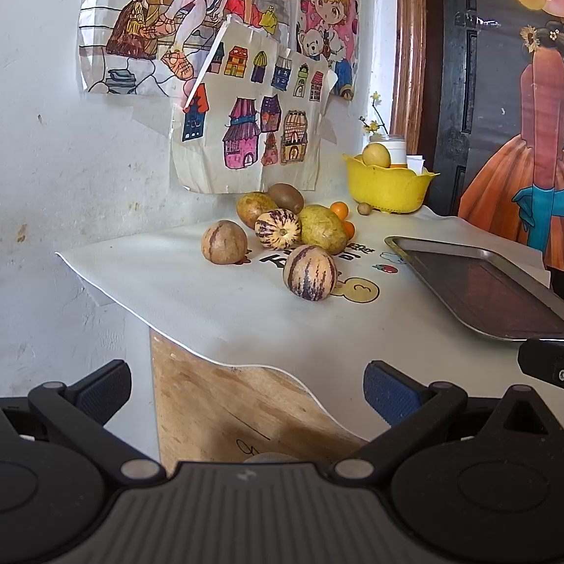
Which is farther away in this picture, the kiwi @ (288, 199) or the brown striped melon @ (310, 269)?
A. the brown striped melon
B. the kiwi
B
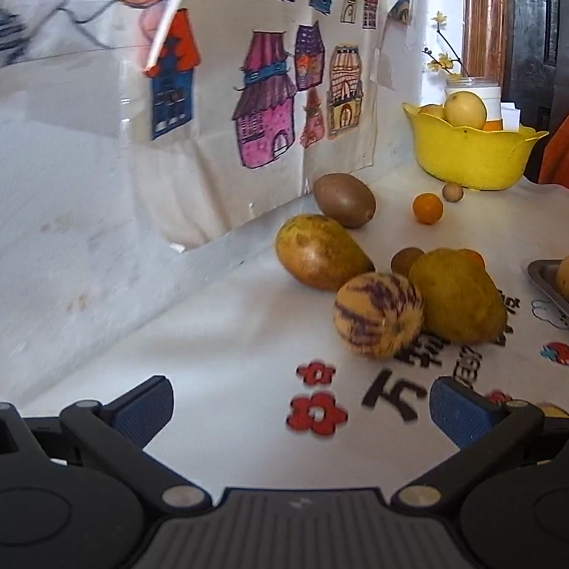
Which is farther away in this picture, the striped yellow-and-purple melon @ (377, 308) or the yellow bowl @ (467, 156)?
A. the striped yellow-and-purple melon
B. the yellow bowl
B
